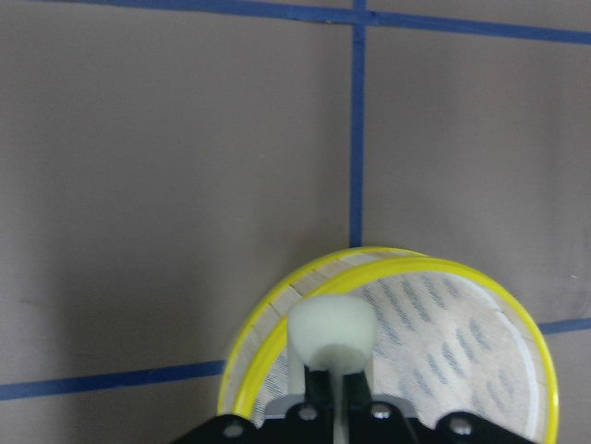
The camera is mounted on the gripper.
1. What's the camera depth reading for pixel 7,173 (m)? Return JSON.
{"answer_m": 0.252}
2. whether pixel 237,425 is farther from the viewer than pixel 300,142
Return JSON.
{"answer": false}
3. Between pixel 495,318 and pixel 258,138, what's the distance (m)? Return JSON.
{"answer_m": 0.196}
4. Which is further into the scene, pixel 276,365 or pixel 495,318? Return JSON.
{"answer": "pixel 495,318"}
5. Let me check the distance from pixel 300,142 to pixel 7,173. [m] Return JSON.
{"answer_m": 0.180}
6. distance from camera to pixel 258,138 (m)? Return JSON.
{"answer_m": 0.286}
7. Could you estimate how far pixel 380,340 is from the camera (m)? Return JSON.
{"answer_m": 0.274}
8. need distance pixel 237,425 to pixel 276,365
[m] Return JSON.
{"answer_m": 0.132}
